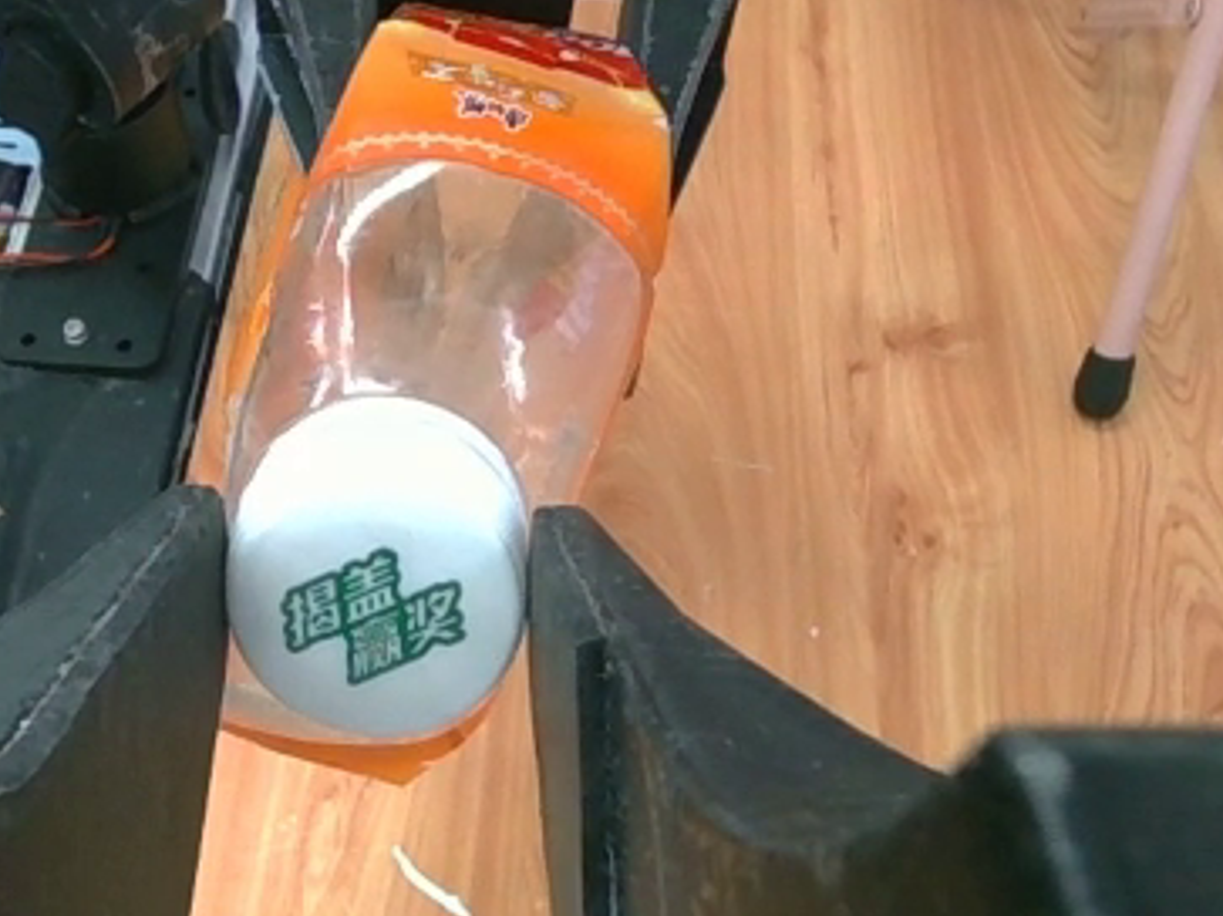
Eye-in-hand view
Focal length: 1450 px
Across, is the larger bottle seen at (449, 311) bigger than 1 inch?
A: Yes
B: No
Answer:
A
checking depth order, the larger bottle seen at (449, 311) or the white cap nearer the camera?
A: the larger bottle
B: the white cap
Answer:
B
